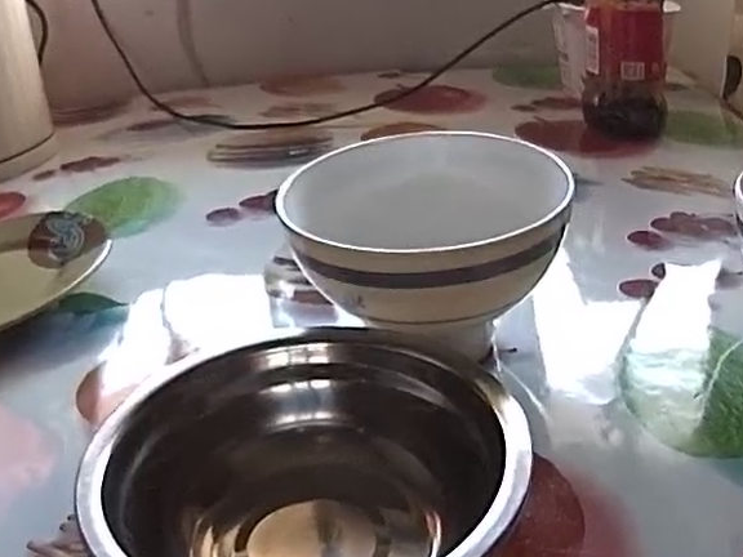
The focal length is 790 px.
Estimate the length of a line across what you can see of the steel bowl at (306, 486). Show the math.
Real size ≈ 12.5 cm
Edge pixels: (77, 521), (529, 448)
Apparent size = sqrt((529 - 77)^2 + (521 - 448)^2) = 458 px
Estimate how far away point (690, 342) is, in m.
0.298
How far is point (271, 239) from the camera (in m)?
0.429
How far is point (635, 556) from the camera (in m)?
0.215
